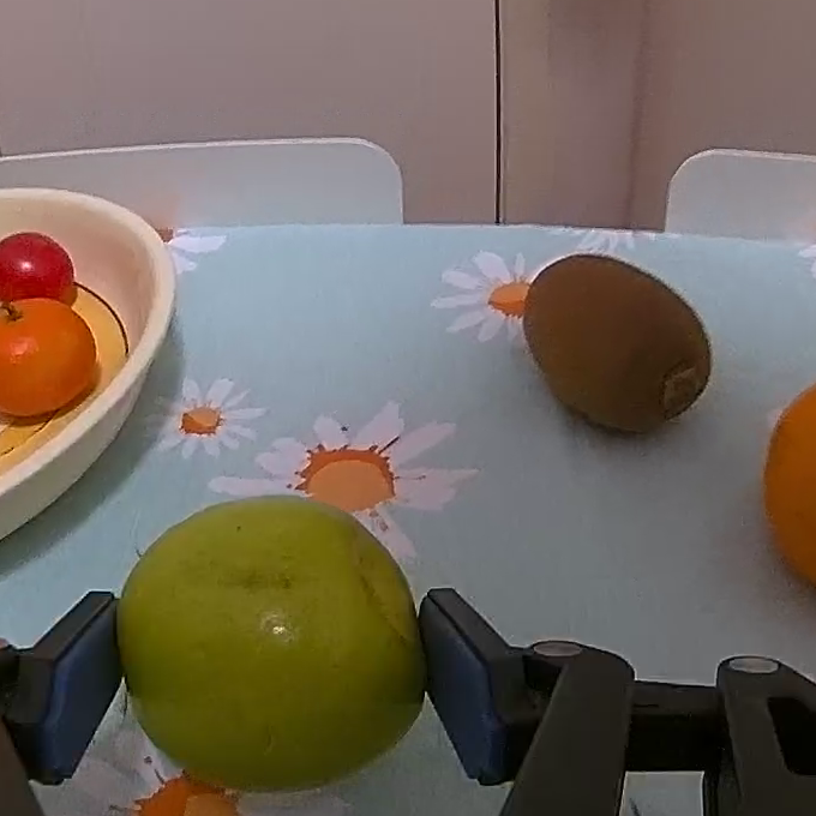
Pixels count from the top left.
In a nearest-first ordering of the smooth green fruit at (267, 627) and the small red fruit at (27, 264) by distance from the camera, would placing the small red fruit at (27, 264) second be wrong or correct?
correct
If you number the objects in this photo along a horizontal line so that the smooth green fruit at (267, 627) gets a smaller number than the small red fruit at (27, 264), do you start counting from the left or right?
right
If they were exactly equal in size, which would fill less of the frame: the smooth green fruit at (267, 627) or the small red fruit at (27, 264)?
the small red fruit
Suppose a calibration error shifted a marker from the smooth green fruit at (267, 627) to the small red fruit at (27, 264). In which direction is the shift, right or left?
left
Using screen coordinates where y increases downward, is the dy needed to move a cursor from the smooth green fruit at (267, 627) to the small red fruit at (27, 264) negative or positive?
negative
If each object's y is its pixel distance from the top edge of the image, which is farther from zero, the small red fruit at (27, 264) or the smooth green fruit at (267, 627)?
the smooth green fruit
